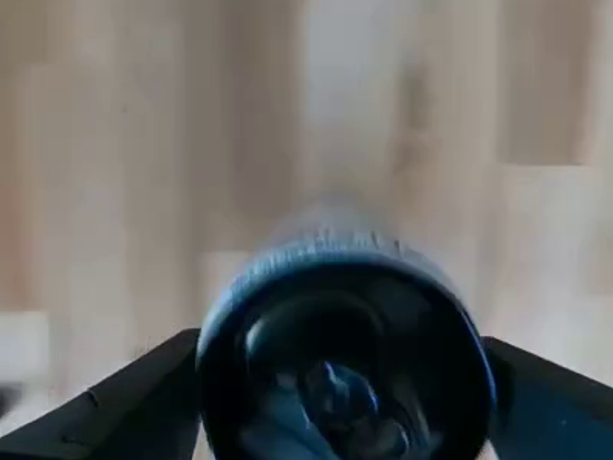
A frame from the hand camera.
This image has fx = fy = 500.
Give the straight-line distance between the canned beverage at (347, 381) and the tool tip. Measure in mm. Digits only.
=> 19
